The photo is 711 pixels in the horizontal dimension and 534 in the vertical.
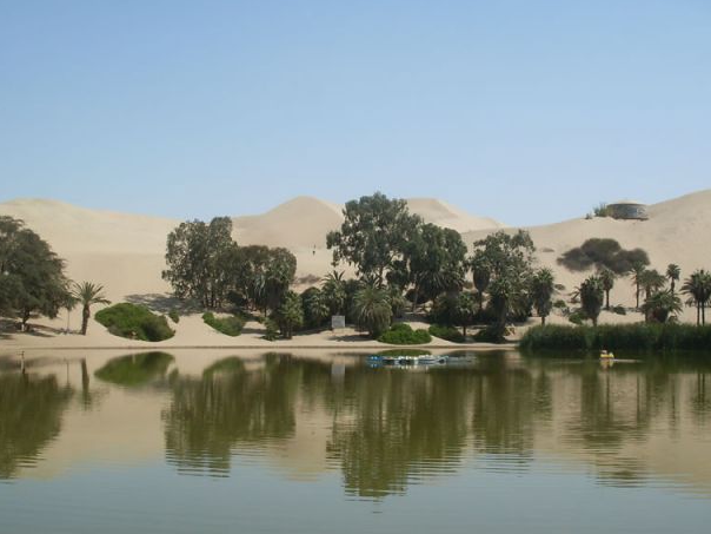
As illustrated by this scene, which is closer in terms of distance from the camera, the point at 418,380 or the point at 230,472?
the point at 230,472

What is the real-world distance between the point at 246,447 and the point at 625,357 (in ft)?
147

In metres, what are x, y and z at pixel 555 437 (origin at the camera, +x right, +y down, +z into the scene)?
(4.63, 3.96, 21.94)

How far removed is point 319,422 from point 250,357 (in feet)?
115

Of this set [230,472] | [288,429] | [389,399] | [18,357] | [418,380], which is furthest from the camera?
[18,357]

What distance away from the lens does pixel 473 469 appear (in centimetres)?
1747

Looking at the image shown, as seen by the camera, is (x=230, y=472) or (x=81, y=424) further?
(x=81, y=424)

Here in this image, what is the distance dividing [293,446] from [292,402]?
31.5 feet

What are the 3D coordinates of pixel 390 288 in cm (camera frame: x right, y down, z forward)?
(285, 175, 7768)

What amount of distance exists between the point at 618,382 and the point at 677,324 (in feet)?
91.8

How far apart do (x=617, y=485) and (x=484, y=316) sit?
64.0 metres

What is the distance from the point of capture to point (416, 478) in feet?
54.5

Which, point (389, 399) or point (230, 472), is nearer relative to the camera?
point (230, 472)

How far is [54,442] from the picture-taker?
20415mm

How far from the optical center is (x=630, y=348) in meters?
66.4

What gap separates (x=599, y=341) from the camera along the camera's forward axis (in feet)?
214

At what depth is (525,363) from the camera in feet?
174

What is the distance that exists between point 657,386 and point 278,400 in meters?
16.2

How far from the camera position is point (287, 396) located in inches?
1266

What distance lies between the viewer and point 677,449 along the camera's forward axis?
20.2m

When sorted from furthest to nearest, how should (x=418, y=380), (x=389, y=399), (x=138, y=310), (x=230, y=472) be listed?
(x=138, y=310) → (x=418, y=380) → (x=389, y=399) → (x=230, y=472)

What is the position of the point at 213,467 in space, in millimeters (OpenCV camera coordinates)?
(-2642, 3728, 17607)

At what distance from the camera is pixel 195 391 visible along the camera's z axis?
3386 cm
